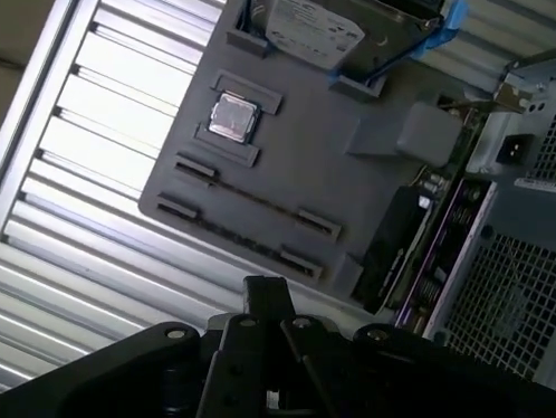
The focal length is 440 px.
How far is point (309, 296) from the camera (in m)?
0.38
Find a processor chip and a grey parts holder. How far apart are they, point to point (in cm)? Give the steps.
Processor chip: at (235, 115), depth ≈ 35.7 cm
Grey parts holder: at (281, 199), depth ≈ 36.9 cm
Offset in the image plane ≈ 7.9 cm
Depth offset = 36.9 − 35.7 = 1.2 cm
Total distance = √(offset in the image plane² + depth offset²) = √(7.9² + 1.2²) = 8.0 cm
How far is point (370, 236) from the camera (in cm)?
36.9
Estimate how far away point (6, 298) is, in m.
0.38
